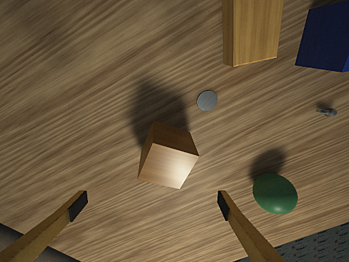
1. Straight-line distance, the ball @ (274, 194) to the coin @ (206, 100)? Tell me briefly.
The distance is about 158mm.
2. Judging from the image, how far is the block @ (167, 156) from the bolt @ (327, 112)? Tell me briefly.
Best guess: 210mm.
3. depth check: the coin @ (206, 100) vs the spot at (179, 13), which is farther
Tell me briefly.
That's the coin @ (206, 100).
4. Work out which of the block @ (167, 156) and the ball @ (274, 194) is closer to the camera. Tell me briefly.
I'd say the block.
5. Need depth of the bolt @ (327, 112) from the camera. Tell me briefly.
Close to 194mm.
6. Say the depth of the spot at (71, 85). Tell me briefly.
Roughly 156mm from the viewpoint.
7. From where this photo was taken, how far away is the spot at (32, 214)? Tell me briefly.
Around 240mm.
